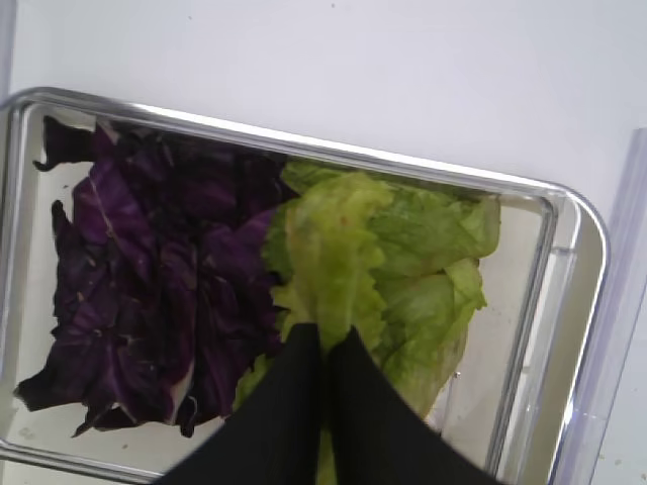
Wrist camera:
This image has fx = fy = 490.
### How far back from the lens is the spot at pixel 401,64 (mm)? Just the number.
214

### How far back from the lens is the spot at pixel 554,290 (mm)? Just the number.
224

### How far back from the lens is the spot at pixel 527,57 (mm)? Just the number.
213

